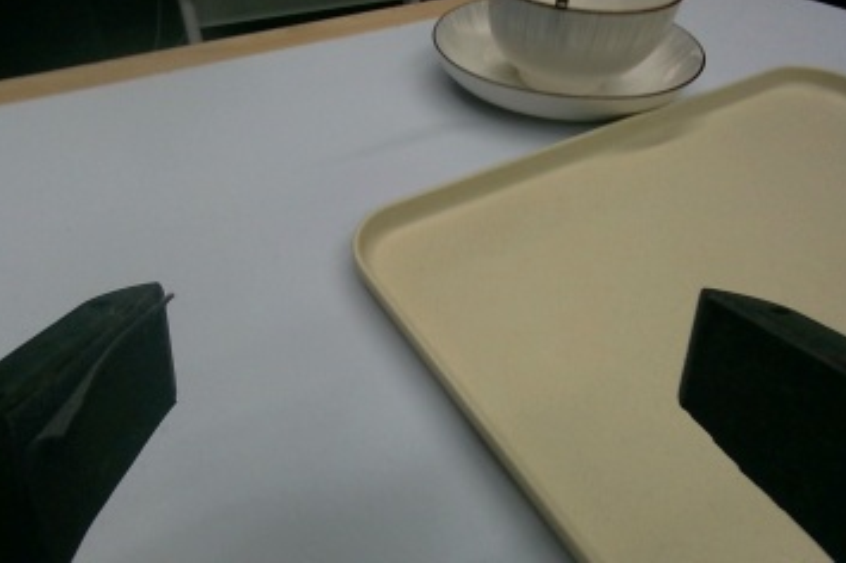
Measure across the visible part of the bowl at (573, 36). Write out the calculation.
Physical span ~ 9.7 cm
Opposite edges: (494, 40), (661, 40)
Span in the image = 661 - 494 = 167 px
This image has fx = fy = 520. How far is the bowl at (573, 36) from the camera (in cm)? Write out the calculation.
Distance = focal length * physical span / span in the image = 520 * 9.7 / 167 = 30.2 cm
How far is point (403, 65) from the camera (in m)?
0.400
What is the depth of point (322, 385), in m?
0.201
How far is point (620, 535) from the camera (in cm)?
16.0
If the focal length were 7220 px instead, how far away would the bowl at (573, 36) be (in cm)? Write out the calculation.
Distance = focal length * physical span / span in the image = 7220 * 9.7 / 167 = 419.4 cm
